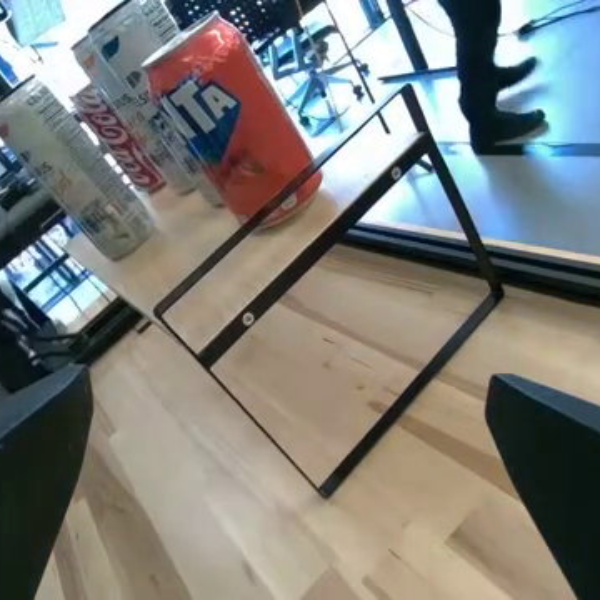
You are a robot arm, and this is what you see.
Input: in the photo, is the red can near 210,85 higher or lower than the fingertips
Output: higher
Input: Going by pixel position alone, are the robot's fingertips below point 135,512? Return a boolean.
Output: false
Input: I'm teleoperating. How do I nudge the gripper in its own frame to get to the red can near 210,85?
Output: left by 3.3 centimeters; up by 6.2 centimeters; forward by 22.1 centimeters
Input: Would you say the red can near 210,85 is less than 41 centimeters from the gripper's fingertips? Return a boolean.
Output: true
